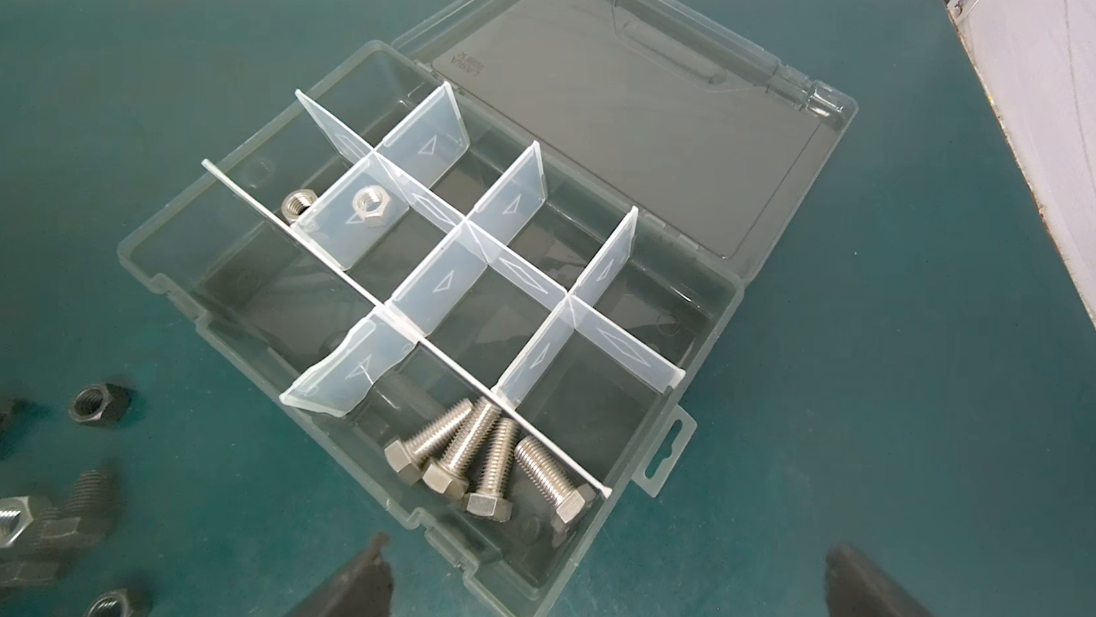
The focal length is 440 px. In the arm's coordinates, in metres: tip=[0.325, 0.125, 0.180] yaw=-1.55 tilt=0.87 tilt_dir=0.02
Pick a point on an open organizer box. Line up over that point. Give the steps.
Open organizer box: at (158, 257)
Where the gripper would land: (599, 540)
Offset right in the image ≈ -0.264 m
Offset up in the image ≈ 0.147 m
Image right, in the arm's axes = (cos(yaw), sin(yaw)) = (cos(-1.55), sin(-1.55)) = (0.021, -1.000)
Image up, in the arm's axes = (-sin(yaw), cos(yaw)) = (1.000, 0.021)
Move = offset right × image right + offset up × image up = -0.264 × (0.021, -1.000) + 0.147 × (1.000, 0.021) = (0.141, 0.267) m
New position = tip + move = (0.325, 0.125) + (0.141, 0.267) = (0.466, 0.392) m
Length of the move = √(0.141² + 0.267²) = 0.302 m
Lined up to begin with (within 0.02 m)? 0.302 ≥ 0.02, so no
